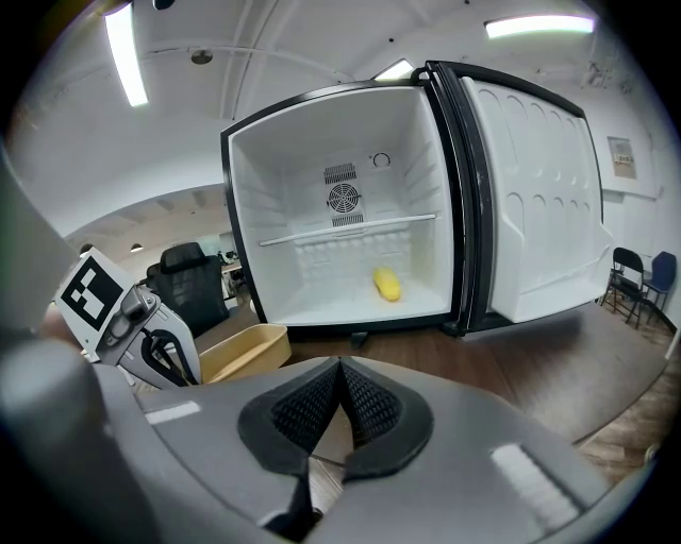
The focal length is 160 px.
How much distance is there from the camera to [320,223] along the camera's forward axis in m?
0.469

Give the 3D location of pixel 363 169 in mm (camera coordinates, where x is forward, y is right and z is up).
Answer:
(412, 64, 297)

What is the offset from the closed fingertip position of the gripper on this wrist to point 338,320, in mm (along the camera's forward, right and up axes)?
(207, 3, -42)

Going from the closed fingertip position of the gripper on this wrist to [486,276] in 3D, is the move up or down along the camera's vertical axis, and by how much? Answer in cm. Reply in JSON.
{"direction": "up", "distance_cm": 4.7}

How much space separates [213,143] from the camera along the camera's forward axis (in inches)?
67.49

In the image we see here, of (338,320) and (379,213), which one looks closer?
(338,320)

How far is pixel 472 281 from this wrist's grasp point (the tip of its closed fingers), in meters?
0.246

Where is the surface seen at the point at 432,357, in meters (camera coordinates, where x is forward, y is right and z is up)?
(0.236, 0.157, -0.145)

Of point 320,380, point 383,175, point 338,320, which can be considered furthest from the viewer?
point 383,175

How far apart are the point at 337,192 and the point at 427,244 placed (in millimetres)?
285

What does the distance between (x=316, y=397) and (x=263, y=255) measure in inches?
12.86

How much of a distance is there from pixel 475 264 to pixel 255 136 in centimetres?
47.7

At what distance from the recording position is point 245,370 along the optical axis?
16.8 cm

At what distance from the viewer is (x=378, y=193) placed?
426 millimetres

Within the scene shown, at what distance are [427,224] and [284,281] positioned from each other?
14.57 inches

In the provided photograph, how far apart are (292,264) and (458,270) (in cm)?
41.8

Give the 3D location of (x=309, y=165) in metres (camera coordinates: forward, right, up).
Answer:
(0.423, -0.095, 0.322)

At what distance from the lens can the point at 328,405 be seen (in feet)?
0.269

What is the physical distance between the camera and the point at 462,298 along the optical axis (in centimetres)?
24.8

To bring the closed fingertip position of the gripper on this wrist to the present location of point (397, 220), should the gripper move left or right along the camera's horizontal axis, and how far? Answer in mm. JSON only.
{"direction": "right", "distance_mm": 111}

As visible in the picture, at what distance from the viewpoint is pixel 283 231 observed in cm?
43.6

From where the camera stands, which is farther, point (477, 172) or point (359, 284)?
point (359, 284)

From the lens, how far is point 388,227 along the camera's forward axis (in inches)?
17.73

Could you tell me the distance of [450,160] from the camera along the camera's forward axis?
7.96 inches

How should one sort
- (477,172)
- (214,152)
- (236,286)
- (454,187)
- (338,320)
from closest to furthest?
1. (477,172)
2. (454,187)
3. (338,320)
4. (214,152)
5. (236,286)

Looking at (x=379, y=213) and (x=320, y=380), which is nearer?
(x=320, y=380)

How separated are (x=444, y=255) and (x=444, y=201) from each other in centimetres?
9.6
